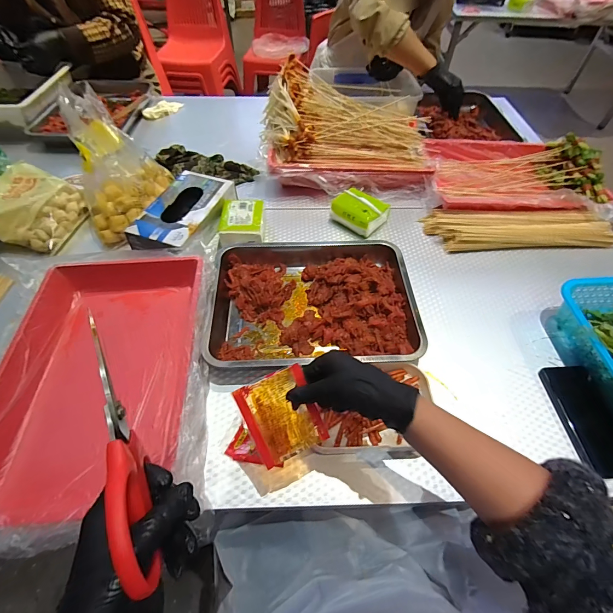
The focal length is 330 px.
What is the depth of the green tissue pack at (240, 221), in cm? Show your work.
Opposite edges: (240, 199), (240, 244)
Physical size ≈ 9.4 cm
Apparent size = 244 - 199 = 45 px
Depth = focal length * physical size / apparent size = 330 * 9.4 / 45 = 68.9 cm
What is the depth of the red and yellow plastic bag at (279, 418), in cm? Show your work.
Opposite edges: (228, 455), (322, 417)
Physical size ≈ 11.8 cm
Apparent size = sqrt((322 - 228)^2 + (455 - 417)^2) = 101 px
Depth = focal length * physical size / apparent size = 330 * 11.8 / 101 = 38.6 cm
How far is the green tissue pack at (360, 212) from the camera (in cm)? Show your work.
Opposite edges: (332, 199), (383, 224)
Physical size ≈ 12.4 cm
Apparent size = sqrt((383 - 332)^2 + (224 - 199)^2) = 57 px
Depth = focal length * physical size / apparent size = 330 * 12.4 / 57 = 71.8 cm
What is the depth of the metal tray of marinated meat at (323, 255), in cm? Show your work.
Opposite edges: (205, 333), (424, 327)
Physical size ≈ 39.1 cm
Apparent size = sqrt((424 - 205)^2 + (333 - 327)^2) = 219 px
Depth = focal length * physical size / apparent size = 330 * 39.1 / 219 = 58.9 cm
